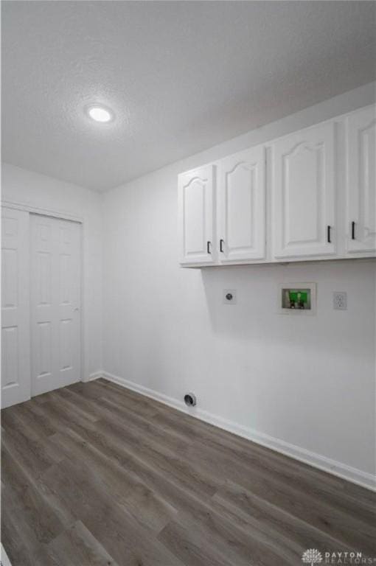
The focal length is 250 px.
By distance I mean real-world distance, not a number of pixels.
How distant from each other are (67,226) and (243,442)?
3186 millimetres

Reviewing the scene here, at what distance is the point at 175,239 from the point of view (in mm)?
2660

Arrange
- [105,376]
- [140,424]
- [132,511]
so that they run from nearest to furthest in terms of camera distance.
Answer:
[132,511]
[140,424]
[105,376]

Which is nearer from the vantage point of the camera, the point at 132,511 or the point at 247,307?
the point at 132,511

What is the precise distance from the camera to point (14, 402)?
8.91 feet

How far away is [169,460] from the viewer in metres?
1.87

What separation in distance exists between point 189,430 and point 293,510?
100cm

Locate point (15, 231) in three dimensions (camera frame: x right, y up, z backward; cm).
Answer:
(-193, 58, -274)

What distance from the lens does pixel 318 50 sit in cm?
137

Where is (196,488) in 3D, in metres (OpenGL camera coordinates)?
(0.06, -1.36, -1.62)

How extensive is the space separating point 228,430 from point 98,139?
2.92 m

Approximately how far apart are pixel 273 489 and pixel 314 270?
1509 millimetres

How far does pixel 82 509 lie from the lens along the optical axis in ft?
4.81

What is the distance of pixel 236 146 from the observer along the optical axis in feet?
7.28

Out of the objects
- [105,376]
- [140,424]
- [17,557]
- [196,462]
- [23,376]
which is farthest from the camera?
[105,376]

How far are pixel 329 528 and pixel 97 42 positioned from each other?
2960mm

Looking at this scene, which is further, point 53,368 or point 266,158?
point 53,368

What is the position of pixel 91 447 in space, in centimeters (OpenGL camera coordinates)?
(-79, -136, -202)

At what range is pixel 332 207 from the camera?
1.45 meters

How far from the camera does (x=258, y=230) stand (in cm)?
174

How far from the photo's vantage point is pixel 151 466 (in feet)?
5.95

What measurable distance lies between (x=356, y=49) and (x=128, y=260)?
2.69m

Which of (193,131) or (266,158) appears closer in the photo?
(266,158)
